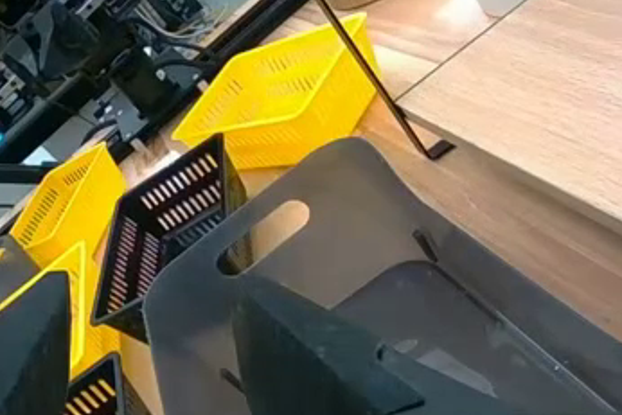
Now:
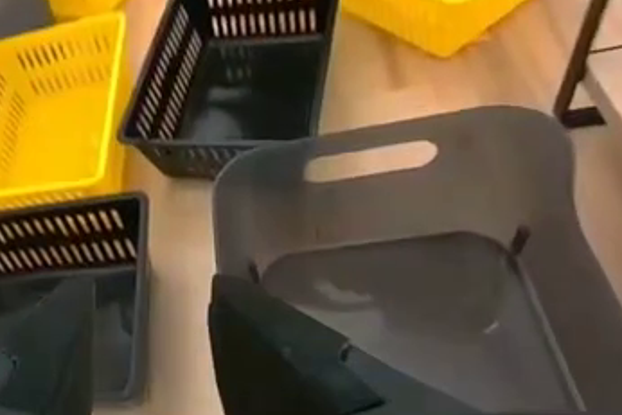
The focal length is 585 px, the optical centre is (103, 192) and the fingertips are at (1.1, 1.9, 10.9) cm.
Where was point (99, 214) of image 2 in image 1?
[91, 389]
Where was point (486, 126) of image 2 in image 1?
[321, 169]
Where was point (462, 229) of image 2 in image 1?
[386, 263]
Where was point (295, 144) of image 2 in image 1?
[200, 243]
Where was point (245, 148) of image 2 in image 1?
[169, 265]
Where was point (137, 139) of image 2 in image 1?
[105, 316]
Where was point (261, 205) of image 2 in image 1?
[202, 313]
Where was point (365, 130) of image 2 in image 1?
[243, 210]
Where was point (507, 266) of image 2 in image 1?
[436, 274]
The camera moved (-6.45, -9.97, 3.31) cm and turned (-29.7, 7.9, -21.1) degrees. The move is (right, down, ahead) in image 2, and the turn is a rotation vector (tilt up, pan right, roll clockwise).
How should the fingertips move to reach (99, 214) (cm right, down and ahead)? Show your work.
Same point in image 1: (91, 389)
Lens distortion: small
Without the rotation = (91, 389) rotated by (29.7, -7.9, 21.1) degrees = (-2, 52)
Parallax in y = 52 - 214 = -162 px
Pixels from centre = 52 - 192 = -140 px
Depth = (focal length * move down - pixels from centre * move ahead) / parallax = (585 * (-9.97) - (-140) * 3.31) / (-162) = (-5832.45 - (-463.4)) / (-162) = -5369.05 / (-162) = 33.1 cm
Right of the camera = (x - centre x) * depth / focal length = (99 - 103) * 33.1 / 585 = -0.2 cm
Down from the camera = (y - centre y) * depth / focal length = (214 - 192) * 33.1 / 585 = 1.2 cm
From the fingertips = (right, down, depth) - fingertips = (-0.2, 1.2, 33.1) - (1.1, 1.9, 10.9) = (-1.3, -0.7, 22.2) cm
Would closing now pinch that exact spot? no
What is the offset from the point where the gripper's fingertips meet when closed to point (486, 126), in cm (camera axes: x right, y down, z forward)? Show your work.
Same point in image 1: (321, 169)
Lens distortion: small
Without the rotation = (321, 169) rotated by (29.7, -7.9, 21.1) degrees = (307, -76)
Parallax in y = -76 - 126 = -202 px
Pixels from centre = -76 - 192 = -268 px
Depth = (focal length * move down - pixels from centre * move ahead) / parallax = (585 * (-9.97) - (-268) * 3.31) / (-202) = (-5832.45 - (-887.08)) / (-202) = -4945.37 / (-202) = 24.5 cm
Right of the camera ~ 16.2 cm
Down from the camera ~ -2.8 cm
From the fingertips = (right, down, depth) - fingertips = (16.2, -2.8, 24.5) - (1.1, 1.9, 10.9) = (15.1, -4.7, 13.6) cm
Would closing now pinch that exact spot? no
